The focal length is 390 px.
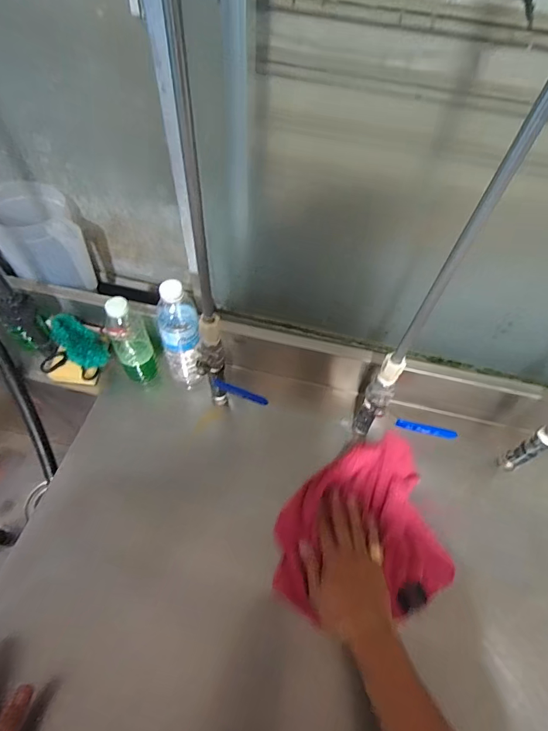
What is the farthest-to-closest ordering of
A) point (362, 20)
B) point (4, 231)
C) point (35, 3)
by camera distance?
point (4, 231) → point (362, 20) → point (35, 3)

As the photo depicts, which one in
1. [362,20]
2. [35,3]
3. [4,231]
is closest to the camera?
[35,3]

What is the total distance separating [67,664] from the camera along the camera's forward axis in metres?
0.501

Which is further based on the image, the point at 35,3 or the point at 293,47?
the point at 293,47

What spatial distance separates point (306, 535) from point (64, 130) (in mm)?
689

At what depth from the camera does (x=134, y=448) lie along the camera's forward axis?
2.114 feet

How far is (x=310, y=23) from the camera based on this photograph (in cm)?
54.6

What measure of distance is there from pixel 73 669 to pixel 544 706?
0.581m

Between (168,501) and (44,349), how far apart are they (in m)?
0.341

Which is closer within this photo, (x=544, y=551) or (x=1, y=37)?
(x=1, y=37)

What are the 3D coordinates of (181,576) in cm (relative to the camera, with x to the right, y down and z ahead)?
(-13.6, 31.0, 57.8)

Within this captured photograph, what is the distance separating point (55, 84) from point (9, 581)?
0.670 metres

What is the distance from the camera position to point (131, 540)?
1.885ft

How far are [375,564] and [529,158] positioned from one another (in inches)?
25.95

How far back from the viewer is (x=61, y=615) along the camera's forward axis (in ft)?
1.704

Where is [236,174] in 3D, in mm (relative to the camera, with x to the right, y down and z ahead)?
(-52, -264, 542)

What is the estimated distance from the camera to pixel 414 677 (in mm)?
424

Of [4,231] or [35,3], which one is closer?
[35,3]

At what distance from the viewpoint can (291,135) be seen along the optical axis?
0.655 meters

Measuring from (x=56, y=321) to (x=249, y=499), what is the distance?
0.448 meters

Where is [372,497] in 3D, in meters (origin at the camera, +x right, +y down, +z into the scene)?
(0.149, 0.199, 0.591)

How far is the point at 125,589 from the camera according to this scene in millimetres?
549

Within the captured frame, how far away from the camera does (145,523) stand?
0.590 m
